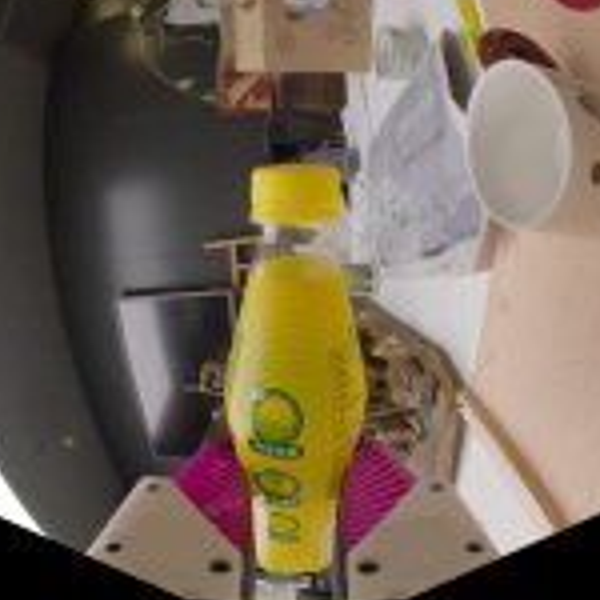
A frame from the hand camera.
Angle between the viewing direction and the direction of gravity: 85°
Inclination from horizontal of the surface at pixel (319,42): 89°
